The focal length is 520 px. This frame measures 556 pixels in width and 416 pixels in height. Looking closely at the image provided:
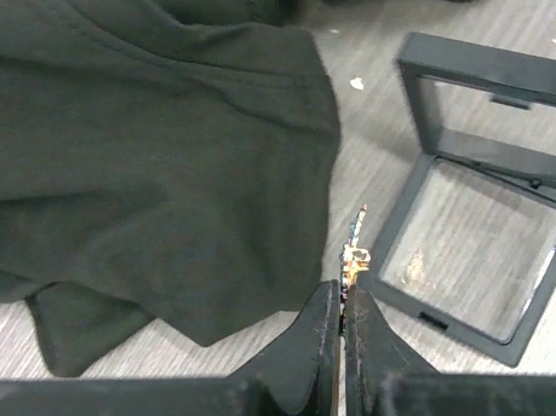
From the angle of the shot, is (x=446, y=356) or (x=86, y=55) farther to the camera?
(x=446, y=356)

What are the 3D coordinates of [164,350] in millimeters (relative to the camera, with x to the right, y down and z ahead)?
(-48, 61, 229)

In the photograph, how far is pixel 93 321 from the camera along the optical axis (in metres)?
0.223

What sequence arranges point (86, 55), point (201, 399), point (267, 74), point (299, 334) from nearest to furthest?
point (201, 399) < point (299, 334) < point (86, 55) < point (267, 74)

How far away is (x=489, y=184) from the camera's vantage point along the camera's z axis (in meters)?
0.219

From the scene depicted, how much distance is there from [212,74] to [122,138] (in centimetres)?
4.1

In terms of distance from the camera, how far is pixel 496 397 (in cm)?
3.2

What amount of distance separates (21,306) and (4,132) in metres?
0.088

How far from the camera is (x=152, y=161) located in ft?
0.635

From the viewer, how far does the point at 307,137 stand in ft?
0.655

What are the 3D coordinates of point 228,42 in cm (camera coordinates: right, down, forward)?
(-1.5, -5.4, 17.8)

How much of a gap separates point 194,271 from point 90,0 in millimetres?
93

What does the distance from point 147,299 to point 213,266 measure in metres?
0.031

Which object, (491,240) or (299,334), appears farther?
(491,240)

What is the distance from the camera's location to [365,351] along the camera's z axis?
92 mm

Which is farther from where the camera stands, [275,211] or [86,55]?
[275,211]

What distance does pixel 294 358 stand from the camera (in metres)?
0.090

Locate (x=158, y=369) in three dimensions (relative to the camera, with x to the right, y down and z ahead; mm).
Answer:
(-50, 69, 228)

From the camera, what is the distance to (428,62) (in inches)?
5.65

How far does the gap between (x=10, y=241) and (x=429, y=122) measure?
16.5cm

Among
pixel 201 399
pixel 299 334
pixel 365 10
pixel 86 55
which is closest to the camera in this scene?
pixel 201 399

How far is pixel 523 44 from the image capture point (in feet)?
0.756

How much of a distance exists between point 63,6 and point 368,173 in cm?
13.0
